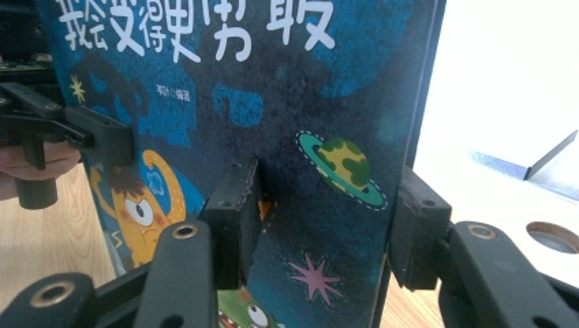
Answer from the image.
spatial distance the book at (273,103) to the surface at (85,115) = 0.138 meters
spatial distance the surface at (374,26) to the surface at (402,30) = 0.006 meters
spatial distance the surface at (126,260) to the surface at (415,220) = 0.237 meters
spatial distance the surface at (118,235) to the surface at (355,119) = 0.227 meters
lens-to-book at (273,103) distance = 0.087 meters
